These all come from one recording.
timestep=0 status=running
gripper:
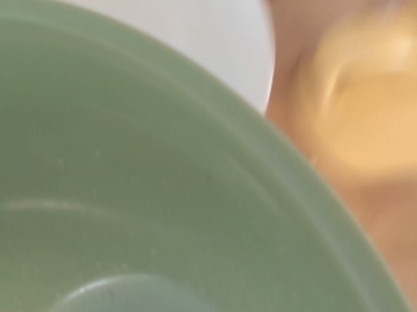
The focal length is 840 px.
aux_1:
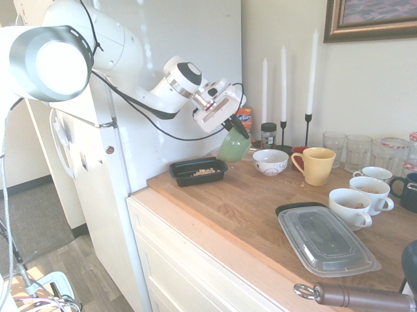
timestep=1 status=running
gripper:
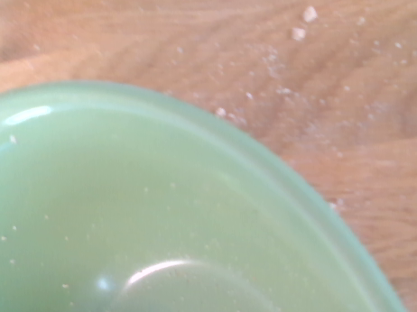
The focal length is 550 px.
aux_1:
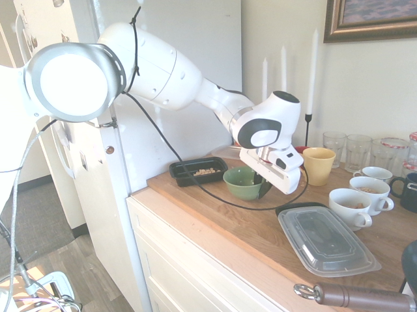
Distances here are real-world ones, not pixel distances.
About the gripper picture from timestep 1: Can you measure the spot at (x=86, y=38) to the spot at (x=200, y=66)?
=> around 1.8 inches
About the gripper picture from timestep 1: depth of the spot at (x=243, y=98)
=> around 6.9 inches
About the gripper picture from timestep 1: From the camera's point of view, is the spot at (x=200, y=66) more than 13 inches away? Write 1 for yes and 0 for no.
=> 0
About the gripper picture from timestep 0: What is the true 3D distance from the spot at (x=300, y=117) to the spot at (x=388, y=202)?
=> around 2.9 inches
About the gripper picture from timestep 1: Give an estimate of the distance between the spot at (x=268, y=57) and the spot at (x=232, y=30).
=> around 0.6 inches
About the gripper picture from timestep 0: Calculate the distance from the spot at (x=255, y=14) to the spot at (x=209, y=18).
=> around 0.8 inches
